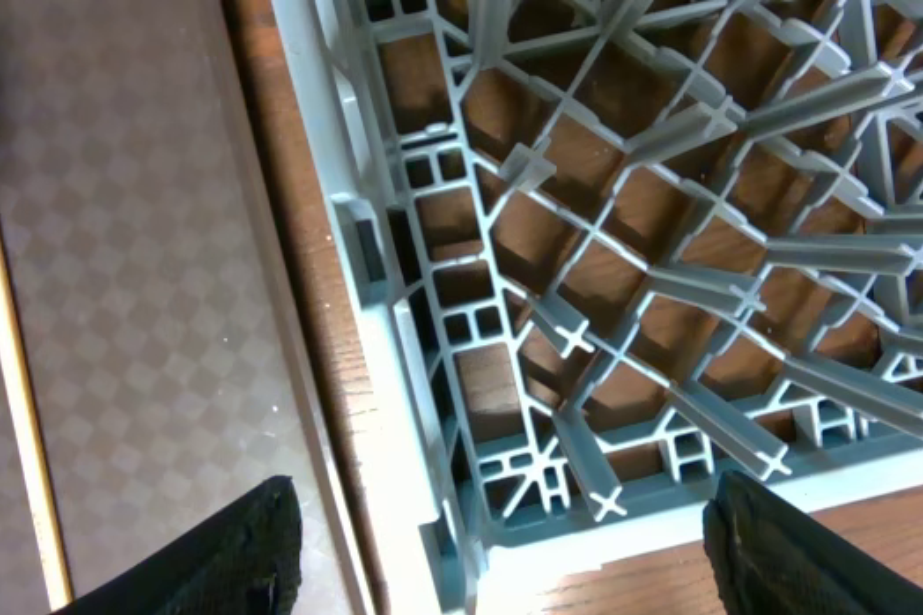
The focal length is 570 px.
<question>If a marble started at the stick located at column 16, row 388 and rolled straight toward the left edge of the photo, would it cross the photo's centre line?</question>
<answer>no</answer>
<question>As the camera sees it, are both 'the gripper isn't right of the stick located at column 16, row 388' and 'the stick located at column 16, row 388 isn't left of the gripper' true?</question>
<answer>no</answer>
